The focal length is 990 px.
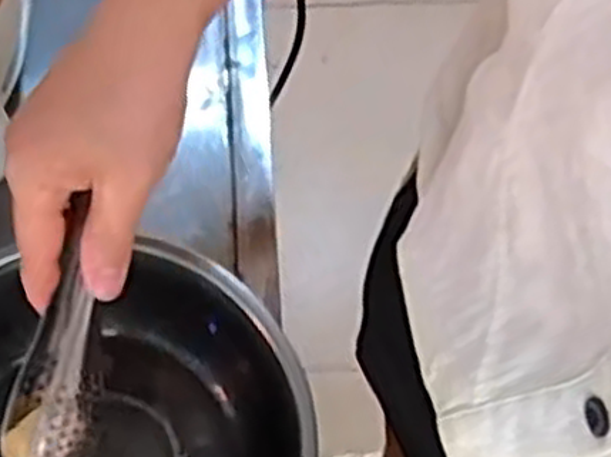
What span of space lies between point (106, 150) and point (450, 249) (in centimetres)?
14.5

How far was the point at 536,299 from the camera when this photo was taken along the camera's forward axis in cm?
33.7

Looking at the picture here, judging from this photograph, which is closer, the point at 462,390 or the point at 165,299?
the point at 462,390

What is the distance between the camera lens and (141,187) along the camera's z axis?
0.41m

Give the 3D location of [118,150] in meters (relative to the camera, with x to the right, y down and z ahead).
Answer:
(-0.078, -0.033, 0.407)

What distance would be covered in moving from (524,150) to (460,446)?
0.368 ft

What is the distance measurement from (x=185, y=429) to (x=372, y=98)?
0.85m

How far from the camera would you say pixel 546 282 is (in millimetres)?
329

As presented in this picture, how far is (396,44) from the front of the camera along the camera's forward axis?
1350 millimetres

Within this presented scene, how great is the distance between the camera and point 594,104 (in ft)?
0.90

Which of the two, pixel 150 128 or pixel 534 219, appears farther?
pixel 150 128

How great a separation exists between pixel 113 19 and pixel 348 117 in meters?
0.94

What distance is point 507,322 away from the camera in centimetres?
35.2

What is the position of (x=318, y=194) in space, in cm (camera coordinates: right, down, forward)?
(1.6, -4.6, 134.8)

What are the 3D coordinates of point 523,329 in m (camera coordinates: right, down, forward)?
(0.073, 0.035, 0.347)

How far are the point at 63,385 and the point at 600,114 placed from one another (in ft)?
0.90

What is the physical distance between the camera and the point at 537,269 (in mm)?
331

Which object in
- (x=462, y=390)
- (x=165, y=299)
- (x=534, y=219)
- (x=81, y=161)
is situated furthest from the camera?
(x=165, y=299)

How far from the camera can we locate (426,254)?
389 mm

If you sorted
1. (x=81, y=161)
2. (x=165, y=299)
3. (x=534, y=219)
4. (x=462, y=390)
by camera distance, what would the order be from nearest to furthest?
(x=534, y=219), (x=462, y=390), (x=81, y=161), (x=165, y=299)

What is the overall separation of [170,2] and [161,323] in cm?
22.2

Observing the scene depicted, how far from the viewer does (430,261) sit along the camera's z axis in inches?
15.19
